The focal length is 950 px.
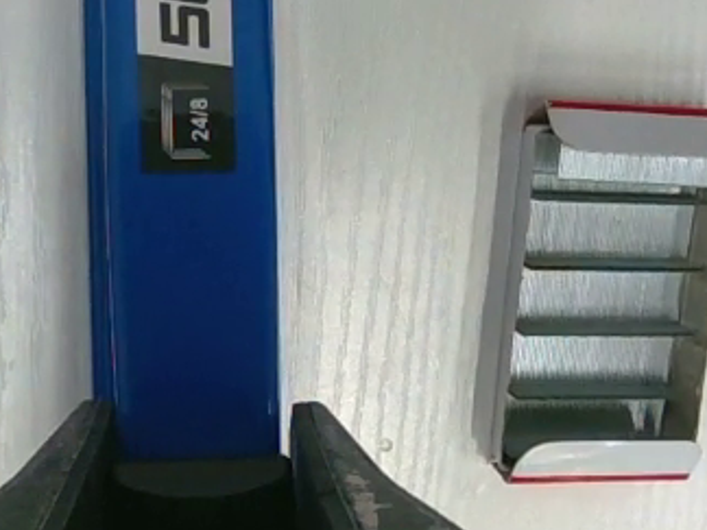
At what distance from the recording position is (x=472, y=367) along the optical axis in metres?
0.191

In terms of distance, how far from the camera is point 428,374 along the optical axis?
189 mm

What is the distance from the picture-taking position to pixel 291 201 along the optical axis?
0.175 meters

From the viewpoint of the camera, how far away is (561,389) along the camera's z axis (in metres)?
0.190

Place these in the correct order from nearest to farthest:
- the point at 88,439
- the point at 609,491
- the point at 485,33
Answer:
the point at 88,439, the point at 485,33, the point at 609,491

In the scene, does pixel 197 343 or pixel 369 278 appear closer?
pixel 197 343

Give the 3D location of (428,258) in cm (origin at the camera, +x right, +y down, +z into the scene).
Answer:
(1.4, -0.1, 18.5)

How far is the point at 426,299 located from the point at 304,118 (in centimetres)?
4.2

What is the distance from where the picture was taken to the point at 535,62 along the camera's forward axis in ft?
0.600

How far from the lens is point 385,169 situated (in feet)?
0.588

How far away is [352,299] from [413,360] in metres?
0.018

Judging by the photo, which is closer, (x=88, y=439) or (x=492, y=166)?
(x=88, y=439)

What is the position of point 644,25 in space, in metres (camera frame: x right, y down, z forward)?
(0.053, -0.045, 0.187)

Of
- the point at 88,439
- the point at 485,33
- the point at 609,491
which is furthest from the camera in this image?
the point at 609,491

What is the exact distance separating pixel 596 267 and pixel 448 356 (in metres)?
0.032

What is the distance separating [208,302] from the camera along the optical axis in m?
0.126

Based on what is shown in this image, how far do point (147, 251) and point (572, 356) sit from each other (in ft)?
0.322

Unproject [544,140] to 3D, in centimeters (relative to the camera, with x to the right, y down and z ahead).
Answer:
(3.4, -2.3, 18.0)

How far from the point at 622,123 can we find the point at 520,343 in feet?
0.147

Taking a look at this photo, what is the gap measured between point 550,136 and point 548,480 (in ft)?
0.218

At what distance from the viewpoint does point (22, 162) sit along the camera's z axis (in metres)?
0.162

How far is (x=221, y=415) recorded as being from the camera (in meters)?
0.127
